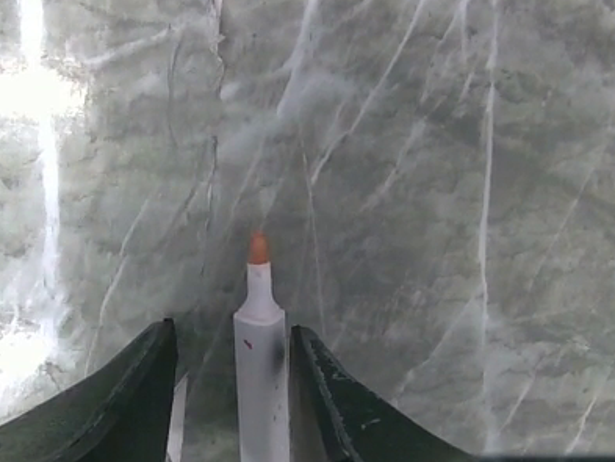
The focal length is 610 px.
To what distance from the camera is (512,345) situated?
17.4 centimetres

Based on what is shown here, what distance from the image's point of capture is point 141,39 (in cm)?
13.6

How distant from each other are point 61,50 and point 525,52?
0.110 metres

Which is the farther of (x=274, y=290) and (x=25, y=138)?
(x=274, y=290)

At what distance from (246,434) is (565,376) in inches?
3.70

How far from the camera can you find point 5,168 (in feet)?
0.439

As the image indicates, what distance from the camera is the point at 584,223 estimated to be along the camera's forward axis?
172mm

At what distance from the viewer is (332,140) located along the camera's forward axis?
151 mm

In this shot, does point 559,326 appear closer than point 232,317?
No

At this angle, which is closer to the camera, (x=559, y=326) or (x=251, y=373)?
(x=251, y=373)

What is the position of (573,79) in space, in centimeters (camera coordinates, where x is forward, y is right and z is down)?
(16.2, 6.7, -3.8)

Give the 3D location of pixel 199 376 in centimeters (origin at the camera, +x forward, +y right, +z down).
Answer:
(15.4, -2.8, 3.7)

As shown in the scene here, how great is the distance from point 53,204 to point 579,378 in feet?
0.500

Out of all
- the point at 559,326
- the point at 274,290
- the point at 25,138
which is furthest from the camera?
the point at 559,326

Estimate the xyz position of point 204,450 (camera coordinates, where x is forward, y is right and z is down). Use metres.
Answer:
(0.158, -0.027, 0.058)

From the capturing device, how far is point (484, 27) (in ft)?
0.506

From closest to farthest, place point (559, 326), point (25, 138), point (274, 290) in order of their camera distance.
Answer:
point (25, 138), point (274, 290), point (559, 326)

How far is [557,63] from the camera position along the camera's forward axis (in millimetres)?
161

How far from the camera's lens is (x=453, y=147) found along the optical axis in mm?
158

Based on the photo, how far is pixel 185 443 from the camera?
0.157m

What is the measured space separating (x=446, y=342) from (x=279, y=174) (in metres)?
0.066

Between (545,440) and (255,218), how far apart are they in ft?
0.364

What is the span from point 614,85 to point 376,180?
0.067 m
